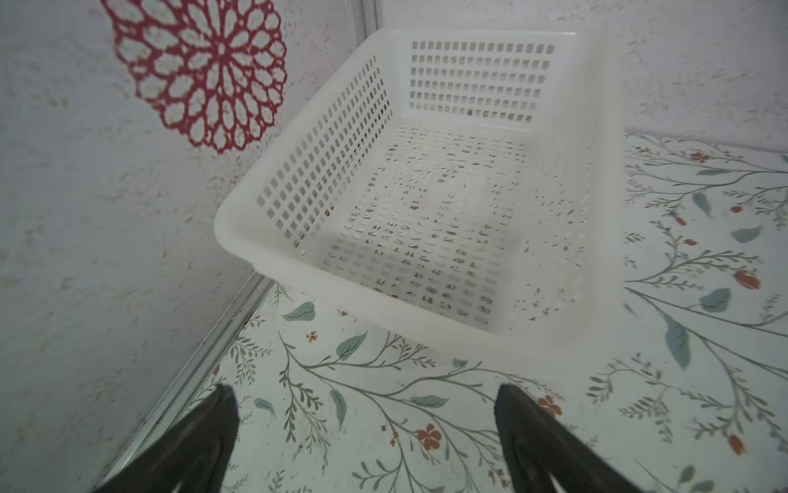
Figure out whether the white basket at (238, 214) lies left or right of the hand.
Looks like left.
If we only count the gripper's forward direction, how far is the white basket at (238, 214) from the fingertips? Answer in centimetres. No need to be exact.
The white basket at (238, 214): 14 centimetres.
